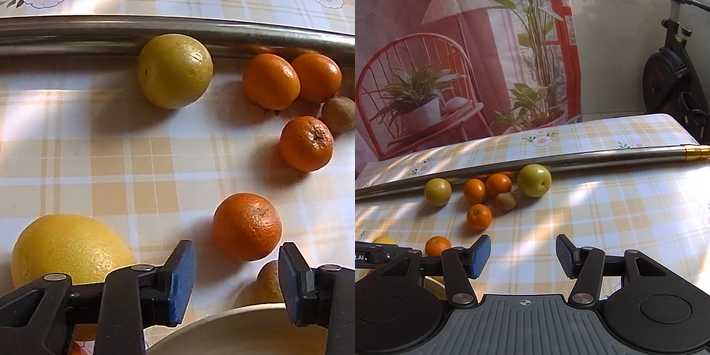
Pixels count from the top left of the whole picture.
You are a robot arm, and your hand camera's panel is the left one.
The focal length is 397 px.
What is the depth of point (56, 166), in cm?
21.5
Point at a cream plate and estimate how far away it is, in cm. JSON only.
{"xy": [227, 326], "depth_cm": 17.8}
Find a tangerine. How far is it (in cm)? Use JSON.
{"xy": [248, 226], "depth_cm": 20.3}
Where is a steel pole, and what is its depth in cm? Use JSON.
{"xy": [31, 37], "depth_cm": 22.6}
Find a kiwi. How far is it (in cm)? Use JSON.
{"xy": [341, 115], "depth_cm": 27.1}
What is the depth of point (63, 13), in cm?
27.2
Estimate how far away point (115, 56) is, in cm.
26.2
